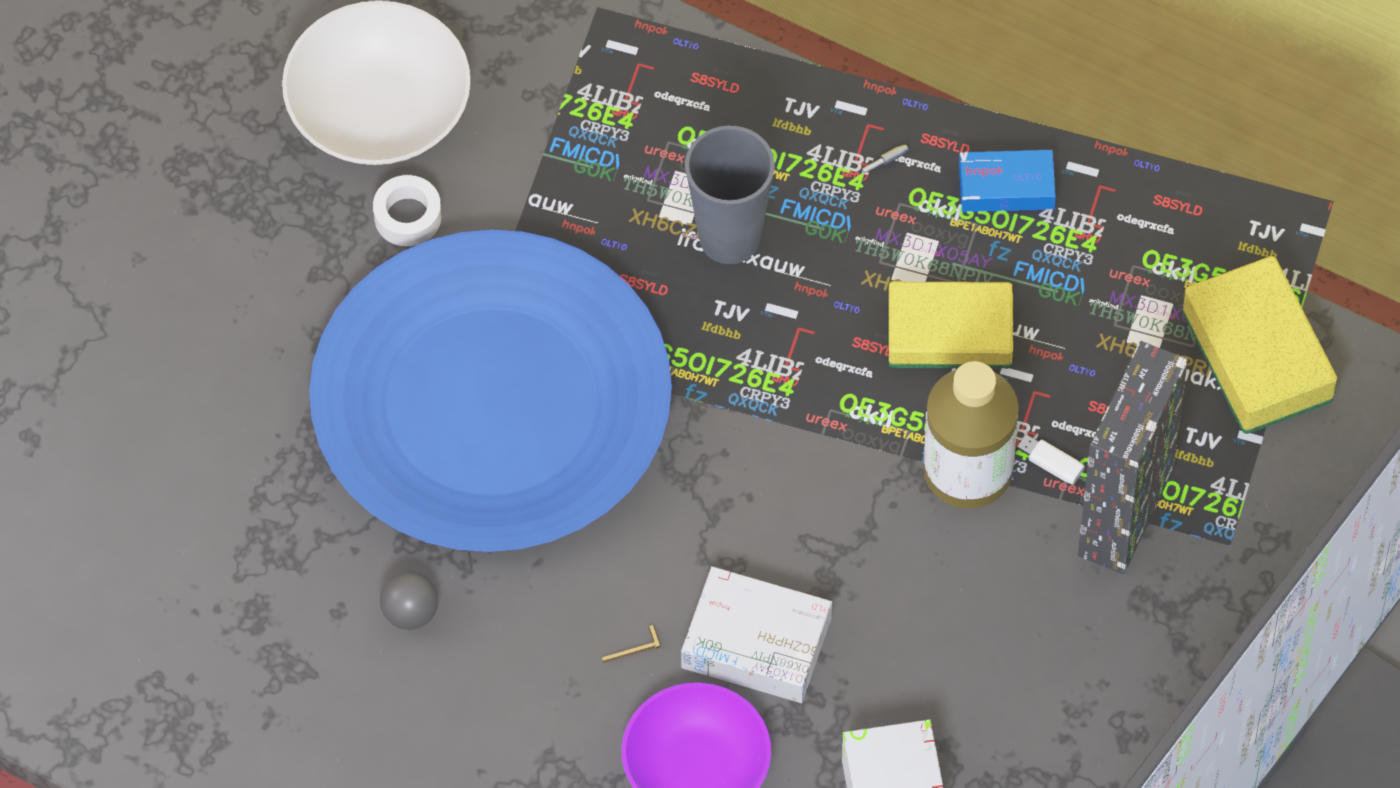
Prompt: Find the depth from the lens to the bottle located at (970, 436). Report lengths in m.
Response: 4.55

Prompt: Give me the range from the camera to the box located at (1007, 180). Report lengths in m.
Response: 4.74

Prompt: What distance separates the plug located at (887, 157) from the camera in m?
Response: 4.77

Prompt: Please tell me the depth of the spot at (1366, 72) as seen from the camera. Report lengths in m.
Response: 5.14

